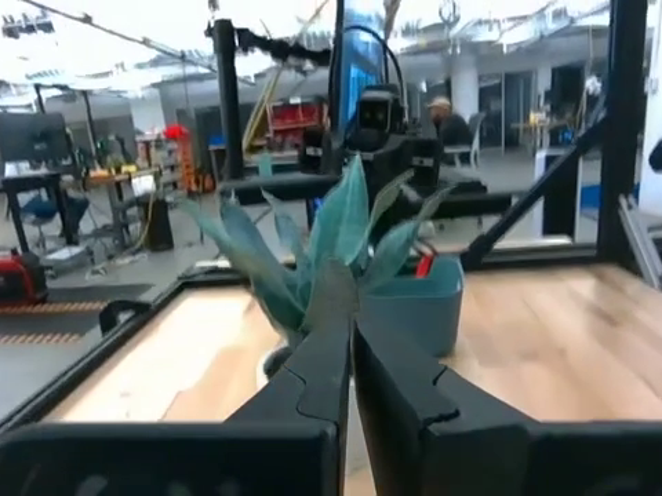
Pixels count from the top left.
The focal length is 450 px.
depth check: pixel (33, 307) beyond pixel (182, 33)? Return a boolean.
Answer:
False
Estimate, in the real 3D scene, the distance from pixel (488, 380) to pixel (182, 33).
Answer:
4.21 m.
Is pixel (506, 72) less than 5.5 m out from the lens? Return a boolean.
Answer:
True
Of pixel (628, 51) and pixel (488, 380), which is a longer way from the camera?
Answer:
Pixel (628, 51).
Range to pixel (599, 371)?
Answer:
0.35 m.
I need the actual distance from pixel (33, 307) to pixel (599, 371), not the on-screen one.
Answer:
2.79 m.
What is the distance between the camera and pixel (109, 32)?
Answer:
3.70 m.
